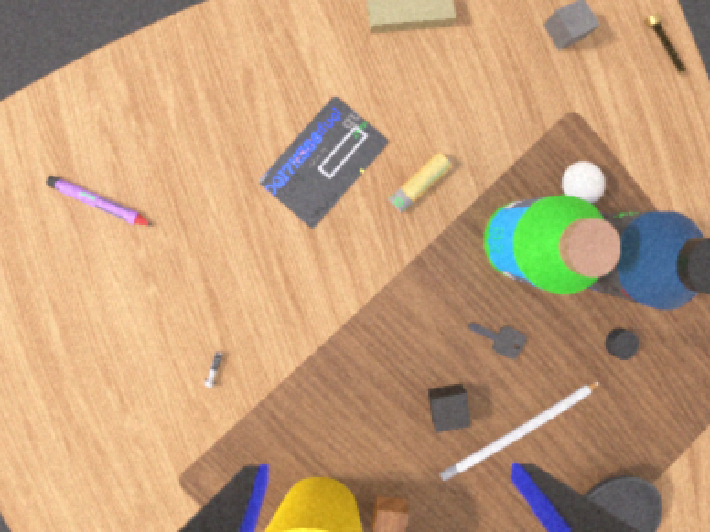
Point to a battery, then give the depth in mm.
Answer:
[419,181], 392 mm

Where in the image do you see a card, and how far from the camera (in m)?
(324, 161), 0.405 m

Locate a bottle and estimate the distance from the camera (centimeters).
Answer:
(551, 244), 28.9 centimeters

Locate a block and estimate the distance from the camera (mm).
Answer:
[449, 408], 390 mm

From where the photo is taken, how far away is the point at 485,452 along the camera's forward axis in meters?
0.412

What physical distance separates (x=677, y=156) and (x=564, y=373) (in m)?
0.200

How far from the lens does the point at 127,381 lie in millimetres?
420

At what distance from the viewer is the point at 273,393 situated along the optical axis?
0.418 metres

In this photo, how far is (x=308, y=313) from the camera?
0.414 m

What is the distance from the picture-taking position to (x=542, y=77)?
1.308 ft

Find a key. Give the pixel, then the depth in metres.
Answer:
(502,340), 0.409 metres

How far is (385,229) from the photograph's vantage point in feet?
1.341

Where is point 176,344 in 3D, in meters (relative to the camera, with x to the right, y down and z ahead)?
(-0.137, 0.060, 0.417)

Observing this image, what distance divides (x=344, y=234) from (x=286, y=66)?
0.134 metres

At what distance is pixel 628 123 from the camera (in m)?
0.400

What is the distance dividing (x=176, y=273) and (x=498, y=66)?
0.289 m

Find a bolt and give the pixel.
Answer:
[213,370]

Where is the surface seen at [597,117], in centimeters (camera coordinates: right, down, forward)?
(18.8, -11.5, 40.0)

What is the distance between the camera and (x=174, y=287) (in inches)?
16.30
